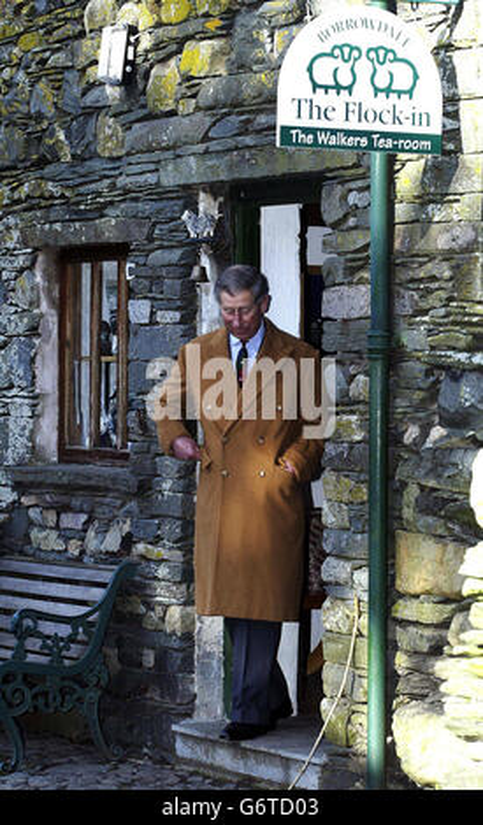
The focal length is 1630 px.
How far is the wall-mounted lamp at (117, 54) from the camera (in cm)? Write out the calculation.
Opposite edges: (119, 25), (113, 86)
Actual span ≈ 29.0 cm
Span in pixels = sqrt((119 - 113)^2 + (86 - 25)^2) = 61 px
Distance from the camera = focal length * actual span / span in pixels = 1630 * 29.0 / 61 = 774.9 cm
